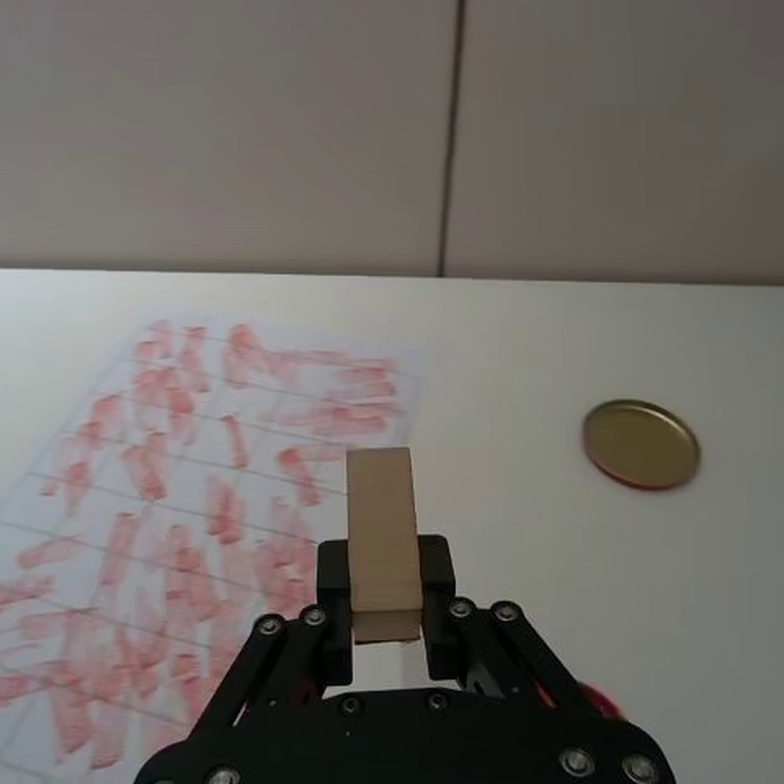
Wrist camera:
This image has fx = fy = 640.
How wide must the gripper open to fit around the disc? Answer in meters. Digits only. 0.069
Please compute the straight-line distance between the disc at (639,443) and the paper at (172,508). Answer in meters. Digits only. 0.269
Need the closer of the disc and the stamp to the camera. stamp
